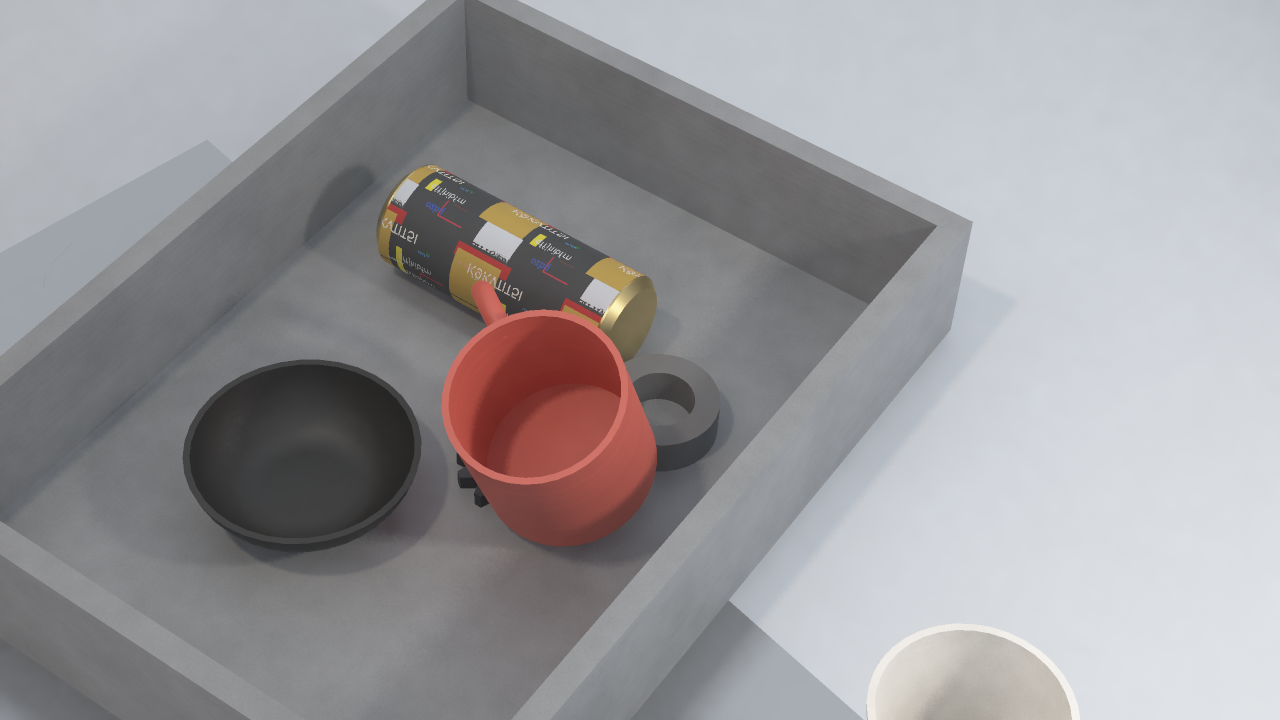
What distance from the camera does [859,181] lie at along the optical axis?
1071 millimetres

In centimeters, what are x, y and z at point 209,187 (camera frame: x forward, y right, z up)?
(105.3, -19.9, 8.0)

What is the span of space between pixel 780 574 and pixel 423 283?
9.37 inches

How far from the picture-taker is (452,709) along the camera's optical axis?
3.137 feet

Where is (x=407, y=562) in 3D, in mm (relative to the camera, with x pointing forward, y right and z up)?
(1005, -103, -90)

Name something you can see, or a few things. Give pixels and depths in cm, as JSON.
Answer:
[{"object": "bowl", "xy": [302, 455], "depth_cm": 103.8}]

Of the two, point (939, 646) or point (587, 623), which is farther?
point (587, 623)

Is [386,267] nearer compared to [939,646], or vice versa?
[939,646]

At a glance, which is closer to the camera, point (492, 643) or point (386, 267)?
point (492, 643)

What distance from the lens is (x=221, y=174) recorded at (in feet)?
3.475

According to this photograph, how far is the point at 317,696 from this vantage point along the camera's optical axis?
95.8 centimetres

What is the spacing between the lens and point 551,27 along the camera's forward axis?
1.136m

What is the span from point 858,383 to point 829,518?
66 millimetres

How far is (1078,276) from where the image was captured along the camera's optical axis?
1.143 meters

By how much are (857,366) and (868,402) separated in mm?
47

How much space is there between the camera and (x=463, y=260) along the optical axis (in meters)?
1.070

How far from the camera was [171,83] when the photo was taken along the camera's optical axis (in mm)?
1214

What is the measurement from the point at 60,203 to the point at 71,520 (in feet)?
0.683
